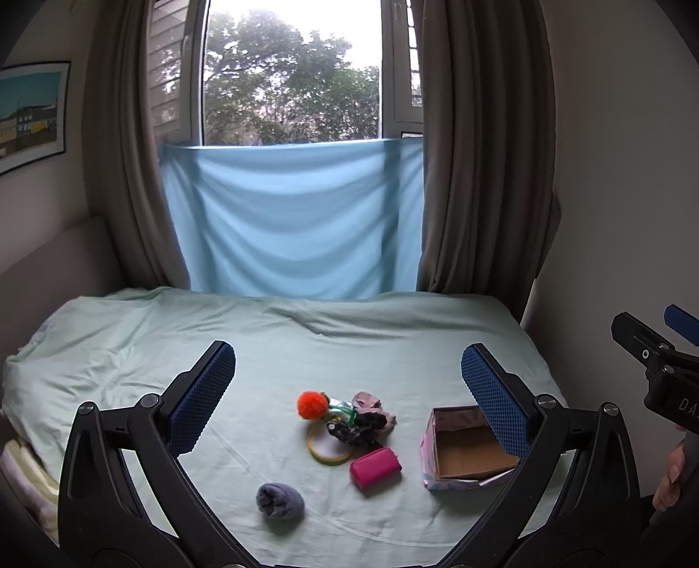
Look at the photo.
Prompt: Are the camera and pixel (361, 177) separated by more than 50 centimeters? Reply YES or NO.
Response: YES

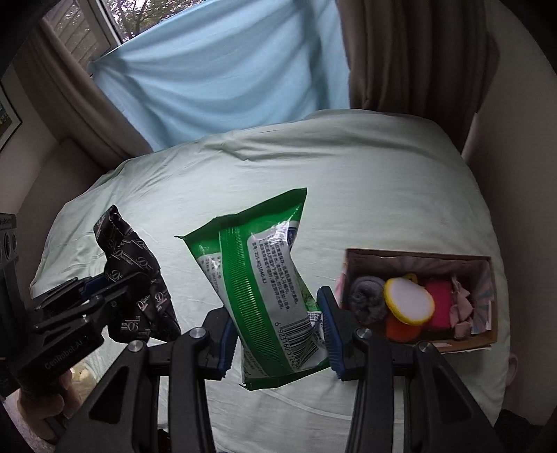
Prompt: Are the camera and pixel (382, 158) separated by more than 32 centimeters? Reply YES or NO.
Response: YES

